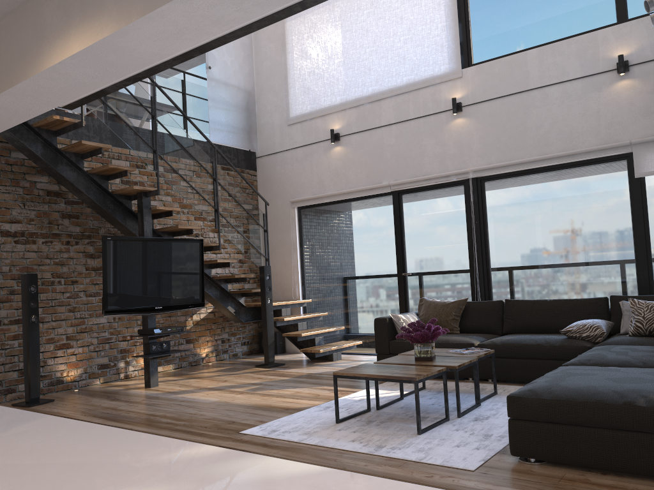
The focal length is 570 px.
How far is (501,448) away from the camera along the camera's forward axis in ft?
10.2

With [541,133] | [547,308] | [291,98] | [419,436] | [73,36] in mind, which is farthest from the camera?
[291,98]

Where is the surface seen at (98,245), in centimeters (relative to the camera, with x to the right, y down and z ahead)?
(-253, -9, 626)

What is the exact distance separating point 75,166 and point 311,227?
323 cm

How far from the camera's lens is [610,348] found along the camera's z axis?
13.2 feet

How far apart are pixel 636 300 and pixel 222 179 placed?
14.3ft

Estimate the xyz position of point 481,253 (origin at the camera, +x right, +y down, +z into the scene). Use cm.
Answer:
(173, 0, 634)

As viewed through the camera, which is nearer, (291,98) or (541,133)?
(541,133)

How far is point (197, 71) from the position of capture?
9305 mm

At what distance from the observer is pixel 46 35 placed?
309 cm

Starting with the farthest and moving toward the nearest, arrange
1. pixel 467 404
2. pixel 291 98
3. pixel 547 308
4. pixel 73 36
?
pixel 291 98 > pixel 547 308 > pixel 467 404 > pixel 73 36

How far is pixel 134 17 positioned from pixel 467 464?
2.70 m

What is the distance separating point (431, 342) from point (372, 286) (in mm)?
3082

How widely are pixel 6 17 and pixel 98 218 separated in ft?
10.3

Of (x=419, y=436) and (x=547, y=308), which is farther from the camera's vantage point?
(x=547, y=308)

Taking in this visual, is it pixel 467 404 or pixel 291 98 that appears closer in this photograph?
pixel 467 404

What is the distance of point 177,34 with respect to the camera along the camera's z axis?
2.77 metres

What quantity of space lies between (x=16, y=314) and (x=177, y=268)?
5.18 feet

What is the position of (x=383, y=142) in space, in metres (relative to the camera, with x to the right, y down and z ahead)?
(0.71, -1.39, 7.08)

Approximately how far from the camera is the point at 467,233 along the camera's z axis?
6.47 metres

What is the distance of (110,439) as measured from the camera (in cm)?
103

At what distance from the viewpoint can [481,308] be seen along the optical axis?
5801 mm

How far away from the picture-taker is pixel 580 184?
5.77 meters
